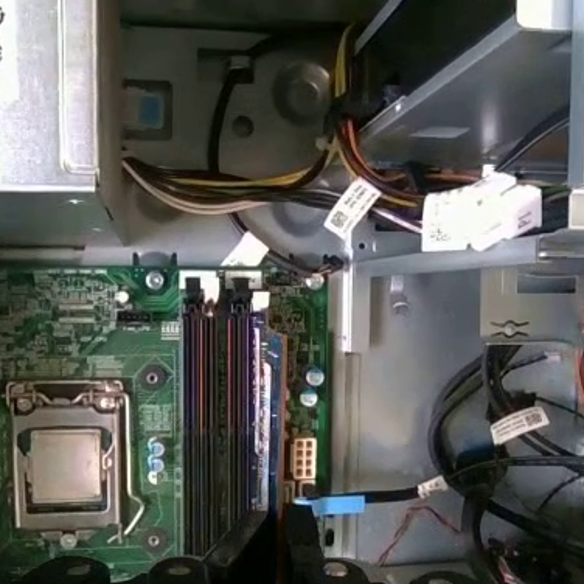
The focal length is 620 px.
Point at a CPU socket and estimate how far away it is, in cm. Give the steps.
Location: (69, 424)
Endpoints: (68, 381), (68, 530)
Span in the image = 530 - 381 = 149 px
Real span ≈ 6.7 cm
Distance from the camera = focal length * real span / span in the image = 620 * 6.7 / 149 = 27.9 cm
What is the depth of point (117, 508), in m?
0.28
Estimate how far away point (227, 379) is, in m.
0.27
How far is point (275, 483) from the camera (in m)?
0.16
